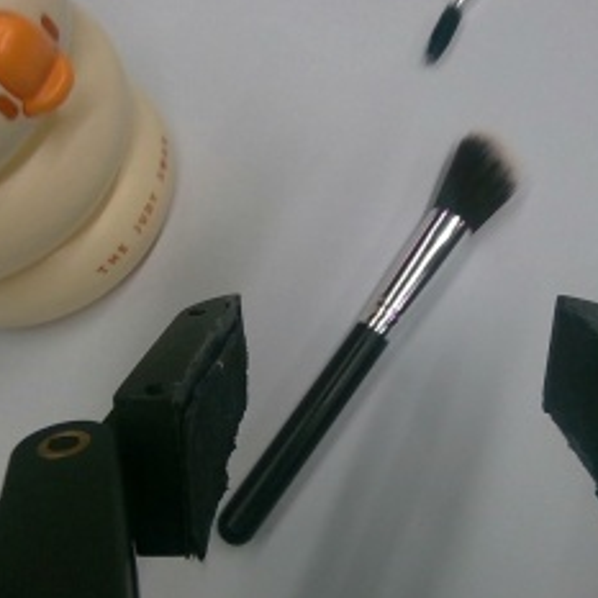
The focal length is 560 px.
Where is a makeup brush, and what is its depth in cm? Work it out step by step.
Location: (476, 191)
Endpoints: (236, 544), (496, 153)
Apparent size = √((496 - 236)² + (544 - 153)²) = 470 px
Real size ≈ 15.5 cm
Distance = focal length · real size / apparent size = 560 · 15.5 / 470 = 18.5 cm
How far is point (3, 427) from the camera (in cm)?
18.6
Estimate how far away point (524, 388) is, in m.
0.173
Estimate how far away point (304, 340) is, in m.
0.186
